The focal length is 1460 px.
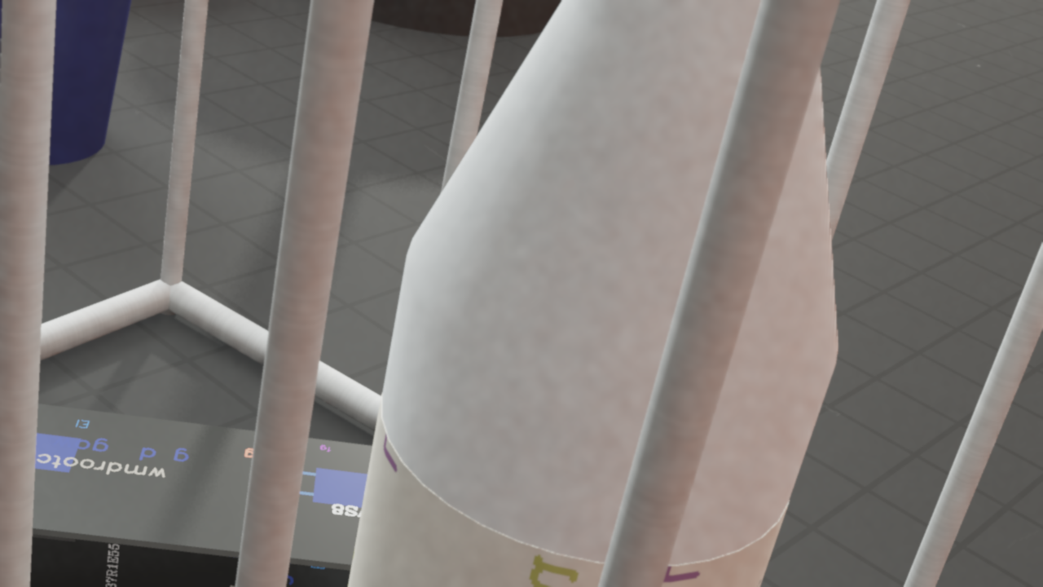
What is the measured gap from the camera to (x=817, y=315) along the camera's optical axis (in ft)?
0.609

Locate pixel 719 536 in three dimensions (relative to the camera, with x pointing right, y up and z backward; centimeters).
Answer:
(2.6, -3.1, -18.8)

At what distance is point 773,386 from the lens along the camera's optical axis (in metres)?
0.180

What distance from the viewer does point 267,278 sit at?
46.8cm

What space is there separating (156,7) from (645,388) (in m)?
0.543

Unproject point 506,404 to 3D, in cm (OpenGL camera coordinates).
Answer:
(-0.2, -1.4, -17.9)

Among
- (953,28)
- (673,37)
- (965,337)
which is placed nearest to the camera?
(673,37)

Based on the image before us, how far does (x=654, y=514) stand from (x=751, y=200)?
0.033m

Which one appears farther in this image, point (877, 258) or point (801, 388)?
point (877, 258)

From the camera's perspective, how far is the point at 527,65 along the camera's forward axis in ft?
0.604

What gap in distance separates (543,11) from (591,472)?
1.906 feet

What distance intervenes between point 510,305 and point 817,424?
0.295m

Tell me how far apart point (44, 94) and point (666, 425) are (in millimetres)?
90

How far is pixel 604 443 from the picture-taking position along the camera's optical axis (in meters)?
0.177

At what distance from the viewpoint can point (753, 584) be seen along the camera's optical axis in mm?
204

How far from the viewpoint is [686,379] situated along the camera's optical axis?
13.1 cm

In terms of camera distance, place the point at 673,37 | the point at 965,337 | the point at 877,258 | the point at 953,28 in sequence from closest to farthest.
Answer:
1. the point at 673,37
2. the point at 965,337
3. the point at 877,258
4. the point at 953,28

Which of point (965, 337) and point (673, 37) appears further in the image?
point (965, 337)

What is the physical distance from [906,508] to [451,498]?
0.265 m

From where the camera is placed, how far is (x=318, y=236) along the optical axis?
15.4 cm

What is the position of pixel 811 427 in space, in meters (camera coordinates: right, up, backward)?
(0.039, -0.018, -0.196)

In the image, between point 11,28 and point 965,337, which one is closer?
point 11,28

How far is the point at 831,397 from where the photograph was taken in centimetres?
47.1
